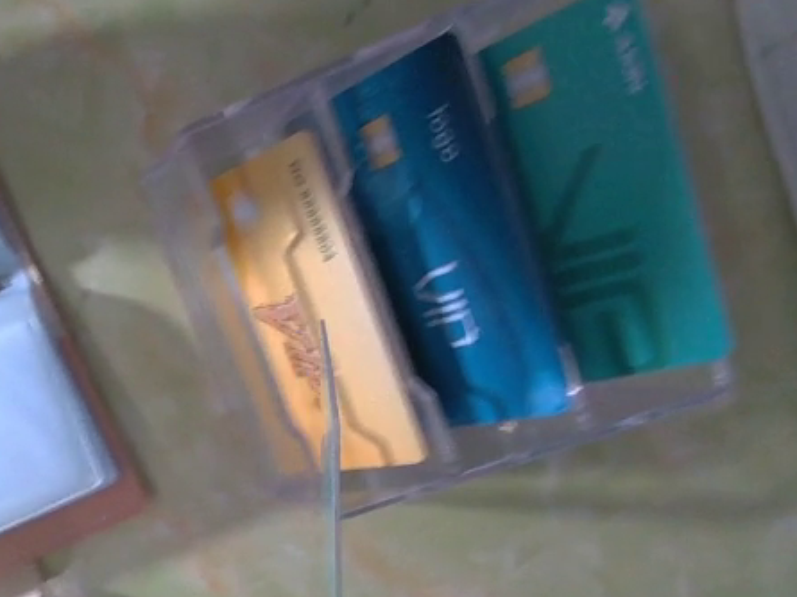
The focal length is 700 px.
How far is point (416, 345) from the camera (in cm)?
18.4
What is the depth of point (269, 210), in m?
0.175
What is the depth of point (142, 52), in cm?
19.6
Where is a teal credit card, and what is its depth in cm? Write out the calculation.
Pixel: (584, 121)
Edges: (554, 15), (658, 369)
Span in the image = √((658 - 554)² + (369 - 15)²) = 369 px
Real span ≈ 8.8 cm
Depth = focal length · real span / span in the image = 700 · 8.8 / 369 = 16.7 cm
